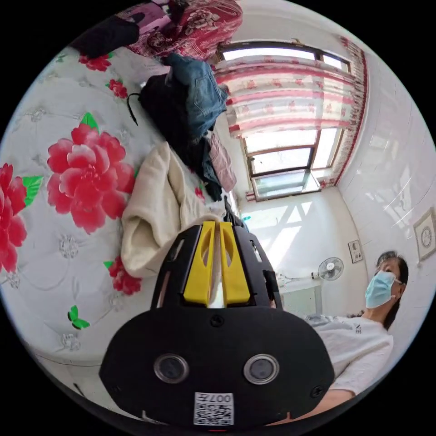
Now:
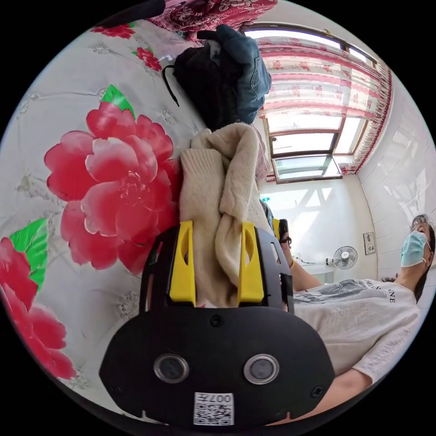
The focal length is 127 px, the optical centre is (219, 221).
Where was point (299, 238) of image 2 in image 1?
[282, 254]
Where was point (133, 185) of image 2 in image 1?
[90, 173]
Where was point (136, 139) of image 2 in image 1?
[98, 147]
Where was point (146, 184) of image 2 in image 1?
[98, 174]
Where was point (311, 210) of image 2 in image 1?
[292, 226]
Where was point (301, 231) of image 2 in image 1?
[283, 248]
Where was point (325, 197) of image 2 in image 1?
[306, 211]
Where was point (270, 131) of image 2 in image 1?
[249, 150]
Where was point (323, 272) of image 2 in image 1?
[309, 286]
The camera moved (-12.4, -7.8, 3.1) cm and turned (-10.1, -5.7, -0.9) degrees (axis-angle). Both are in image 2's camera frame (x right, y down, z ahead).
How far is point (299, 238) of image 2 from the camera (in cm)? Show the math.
Same point in image 1: (282, 254)
Lens distortion: too large to triangulate
Estimated depth ≈ 232.7 cm
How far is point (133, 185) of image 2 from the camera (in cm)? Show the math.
Same point in image 1: (90, 173)
Lens distortion: too large to triangulate
Estimated depth ≈ 12.4 cm
